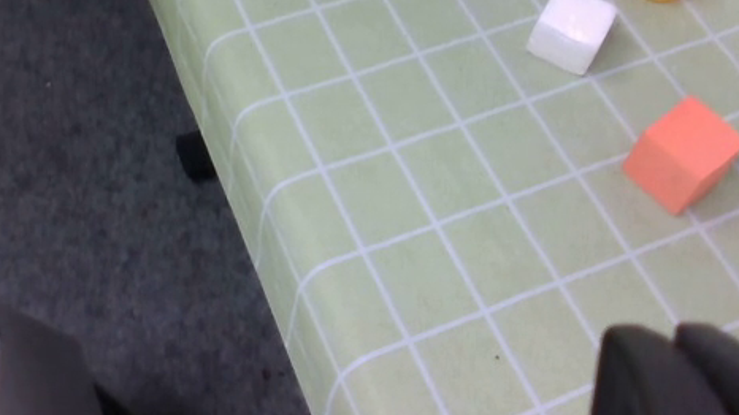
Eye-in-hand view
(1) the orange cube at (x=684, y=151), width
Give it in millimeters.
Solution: Something like 50 mm.
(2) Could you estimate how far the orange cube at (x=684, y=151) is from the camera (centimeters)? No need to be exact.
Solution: I'd estimate 46 cm.
